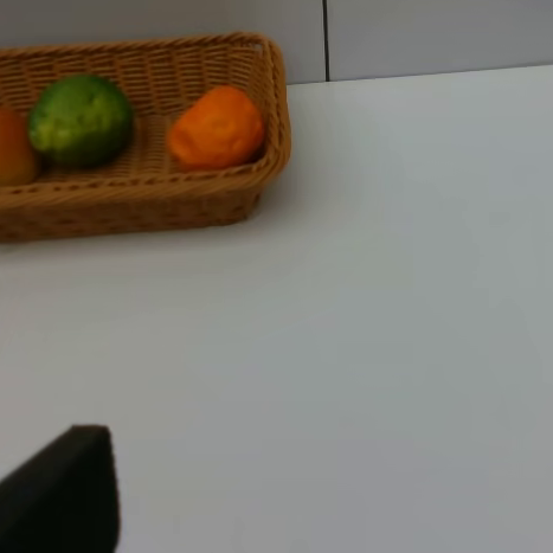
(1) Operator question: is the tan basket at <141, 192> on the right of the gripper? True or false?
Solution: False
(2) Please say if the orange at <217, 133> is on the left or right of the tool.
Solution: Left
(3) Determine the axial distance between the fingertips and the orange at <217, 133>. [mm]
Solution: 415 millimeters
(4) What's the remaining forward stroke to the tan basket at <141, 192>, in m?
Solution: 0.372 meters
